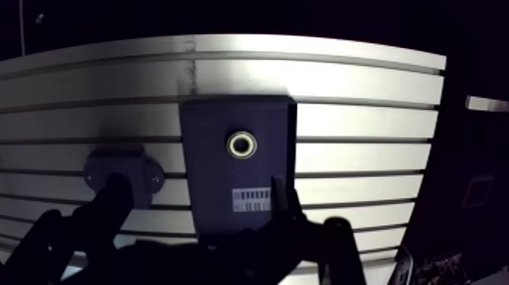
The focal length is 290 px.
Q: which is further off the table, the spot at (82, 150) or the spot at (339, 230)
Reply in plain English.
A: It's the spot at (339, 230).
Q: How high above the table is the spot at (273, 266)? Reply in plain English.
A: It's 24.9 cm up.
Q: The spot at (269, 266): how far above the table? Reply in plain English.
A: It's 25.0 cm up.
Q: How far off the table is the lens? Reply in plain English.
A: It's 32.6 cm up.
